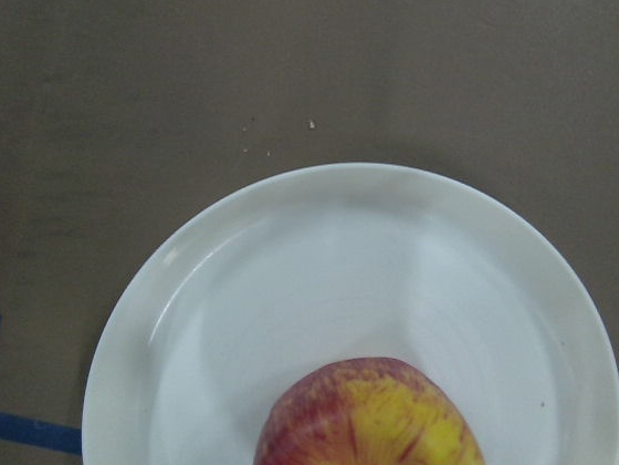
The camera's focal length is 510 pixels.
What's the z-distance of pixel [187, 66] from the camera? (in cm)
The depth is 18.5 cm.
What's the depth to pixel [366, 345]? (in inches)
7.2 in or so.
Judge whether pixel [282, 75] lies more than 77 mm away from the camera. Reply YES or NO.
YES.
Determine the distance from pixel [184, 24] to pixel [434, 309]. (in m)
approx 0.136 m
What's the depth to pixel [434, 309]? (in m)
Looks like 0.185 m.
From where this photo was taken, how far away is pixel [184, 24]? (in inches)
Pixel [184, 24] sits about 7.3 in away.
